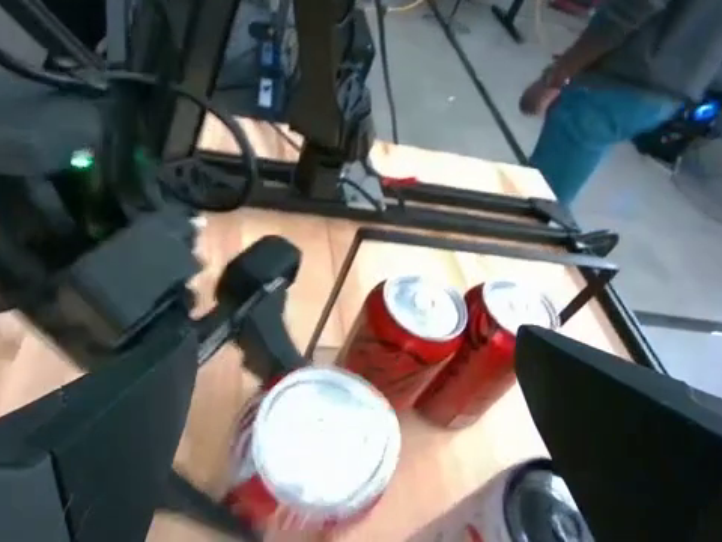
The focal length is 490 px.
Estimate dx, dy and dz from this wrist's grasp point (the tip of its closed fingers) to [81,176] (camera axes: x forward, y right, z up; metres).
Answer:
(0.096, -0.125, 0.060)

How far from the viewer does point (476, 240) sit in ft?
2.12

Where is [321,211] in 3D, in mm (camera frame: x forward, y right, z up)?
(579, -48, 70)

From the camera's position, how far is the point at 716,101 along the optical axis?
3026mm

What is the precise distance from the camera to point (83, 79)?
0.22m

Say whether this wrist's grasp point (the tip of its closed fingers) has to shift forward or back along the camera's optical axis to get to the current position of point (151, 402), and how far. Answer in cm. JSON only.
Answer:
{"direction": "back", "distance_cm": 3.0}

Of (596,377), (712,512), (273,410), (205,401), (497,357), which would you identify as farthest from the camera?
(205,401)

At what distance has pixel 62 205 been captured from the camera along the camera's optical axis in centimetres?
20.9

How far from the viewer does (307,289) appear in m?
0.51

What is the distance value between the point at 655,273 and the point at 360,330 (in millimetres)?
2392

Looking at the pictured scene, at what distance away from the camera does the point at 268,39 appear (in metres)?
2.31

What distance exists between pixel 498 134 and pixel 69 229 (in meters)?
2.75

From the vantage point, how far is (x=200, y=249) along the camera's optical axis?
49.5cm

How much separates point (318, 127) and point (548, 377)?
0.43 meters

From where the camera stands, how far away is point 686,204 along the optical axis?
291.4cm

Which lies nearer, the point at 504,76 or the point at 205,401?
the point at 205,401

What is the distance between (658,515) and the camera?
73mm

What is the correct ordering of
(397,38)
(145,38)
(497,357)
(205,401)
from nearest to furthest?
(145,38) → (497,357) → (205,401) → (397,38)

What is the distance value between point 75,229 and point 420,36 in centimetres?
364.3

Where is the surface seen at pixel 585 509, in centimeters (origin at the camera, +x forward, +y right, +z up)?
(8.9, 3.9, -4.2)

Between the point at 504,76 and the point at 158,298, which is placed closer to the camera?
the point at 158,298

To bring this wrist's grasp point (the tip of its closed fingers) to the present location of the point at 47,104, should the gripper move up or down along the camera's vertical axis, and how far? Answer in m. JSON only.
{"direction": "up", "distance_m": 0.090}

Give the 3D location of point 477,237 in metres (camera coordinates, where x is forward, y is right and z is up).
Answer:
(0.650, 0.149, 0.044)

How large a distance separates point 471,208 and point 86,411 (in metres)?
0.65

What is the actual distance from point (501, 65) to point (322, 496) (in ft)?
12.13

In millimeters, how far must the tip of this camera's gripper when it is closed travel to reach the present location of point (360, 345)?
200
